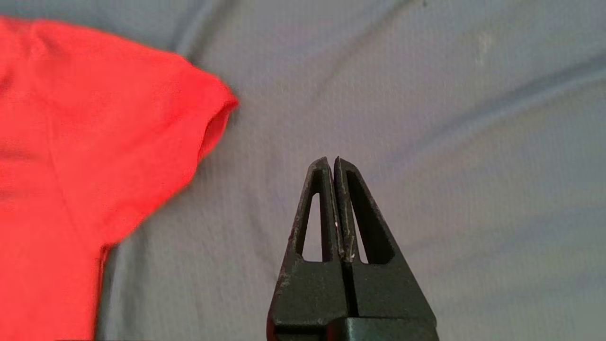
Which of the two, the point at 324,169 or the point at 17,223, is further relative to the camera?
the point at 17,223

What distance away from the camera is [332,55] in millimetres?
263

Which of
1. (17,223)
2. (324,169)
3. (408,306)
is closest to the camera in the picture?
(408,306)

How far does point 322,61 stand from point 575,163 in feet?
0.82

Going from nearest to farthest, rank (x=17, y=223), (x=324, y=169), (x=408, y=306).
(x=408, y=306) → (x=324, y=169) → (x=17, y=223)

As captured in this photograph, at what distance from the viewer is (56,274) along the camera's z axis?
0.23 meters

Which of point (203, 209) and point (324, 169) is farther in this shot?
point (203, 209)

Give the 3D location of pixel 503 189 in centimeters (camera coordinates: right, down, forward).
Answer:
(17.6, 1.5, 27.0)

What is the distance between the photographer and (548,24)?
28.6cm

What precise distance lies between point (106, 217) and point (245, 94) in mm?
142

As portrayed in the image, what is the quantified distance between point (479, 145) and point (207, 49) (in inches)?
9.82

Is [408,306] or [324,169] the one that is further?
[324,169]

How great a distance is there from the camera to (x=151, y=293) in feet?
0.77

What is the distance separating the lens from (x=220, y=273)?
24.1 centimetres

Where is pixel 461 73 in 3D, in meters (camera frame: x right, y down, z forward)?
(0.141, -0.089, 0.274)

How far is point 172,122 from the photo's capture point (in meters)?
0.23

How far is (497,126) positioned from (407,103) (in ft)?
0.28

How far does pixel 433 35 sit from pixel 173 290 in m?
0.31

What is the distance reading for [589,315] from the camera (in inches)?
10.69

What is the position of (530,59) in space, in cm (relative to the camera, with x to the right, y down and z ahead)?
(21.1, -10.5, 28.2)

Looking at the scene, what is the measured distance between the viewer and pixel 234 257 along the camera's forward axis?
243mm

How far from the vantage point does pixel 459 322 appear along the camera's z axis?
0.851 feet

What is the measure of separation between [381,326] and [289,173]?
0.19 metres
